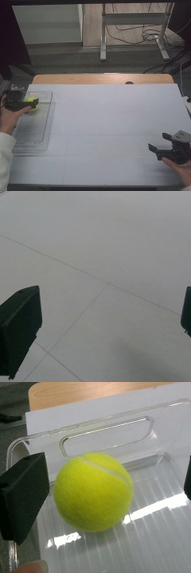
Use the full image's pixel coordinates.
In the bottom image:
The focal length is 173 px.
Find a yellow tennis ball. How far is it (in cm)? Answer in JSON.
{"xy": [93, 491], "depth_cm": 12.2}
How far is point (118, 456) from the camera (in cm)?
20.9
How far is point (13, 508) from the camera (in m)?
0.068
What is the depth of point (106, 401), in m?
0.258
